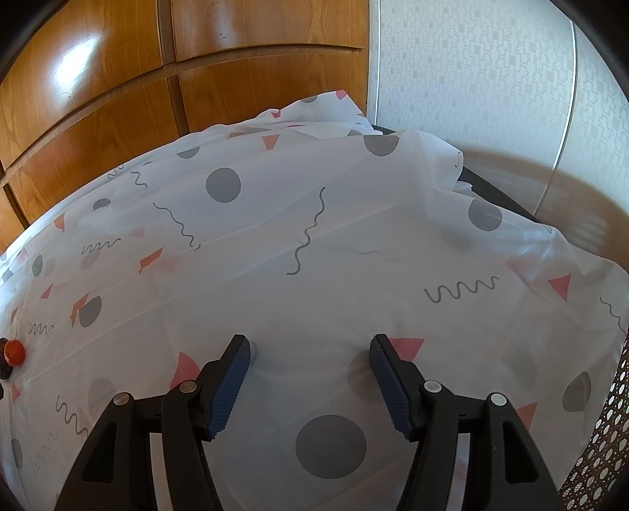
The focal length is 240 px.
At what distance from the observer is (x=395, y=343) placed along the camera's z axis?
0.122m

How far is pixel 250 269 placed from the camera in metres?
0.158

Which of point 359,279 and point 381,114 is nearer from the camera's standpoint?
point 359,279

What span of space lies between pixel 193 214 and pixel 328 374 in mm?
174

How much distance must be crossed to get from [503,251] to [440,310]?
0.334 feet

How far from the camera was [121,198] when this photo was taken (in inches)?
8.59

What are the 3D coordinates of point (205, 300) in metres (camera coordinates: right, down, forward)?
(-0.066, 0.017, 0.143)

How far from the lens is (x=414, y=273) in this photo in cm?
15.3

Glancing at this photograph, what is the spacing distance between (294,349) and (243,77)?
16.71 inches

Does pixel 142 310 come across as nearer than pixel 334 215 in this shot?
Yes

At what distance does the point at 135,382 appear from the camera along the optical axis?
105 mm

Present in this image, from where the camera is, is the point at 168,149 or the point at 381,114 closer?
the point at 168,149

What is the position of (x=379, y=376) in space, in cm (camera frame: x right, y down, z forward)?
(3.1, 4.6, 9.9)

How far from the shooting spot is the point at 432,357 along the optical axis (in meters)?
0.114

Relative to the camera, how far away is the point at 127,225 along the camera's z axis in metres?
0.201

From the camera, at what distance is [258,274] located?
156mm

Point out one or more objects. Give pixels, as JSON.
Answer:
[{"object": "wicker mesh", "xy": [606, 432]}, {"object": "tomato", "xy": [14, 350]}]

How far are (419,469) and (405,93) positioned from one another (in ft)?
1.766
